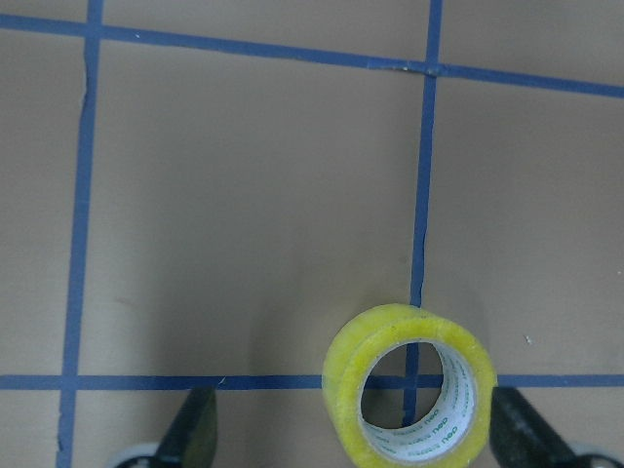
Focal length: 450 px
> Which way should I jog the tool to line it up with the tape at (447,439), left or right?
Right
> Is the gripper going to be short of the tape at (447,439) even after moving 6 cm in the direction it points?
Yes
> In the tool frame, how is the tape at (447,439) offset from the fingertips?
Right: 7.7 cm / down: 9.8 cm / forward: 13.9 cm
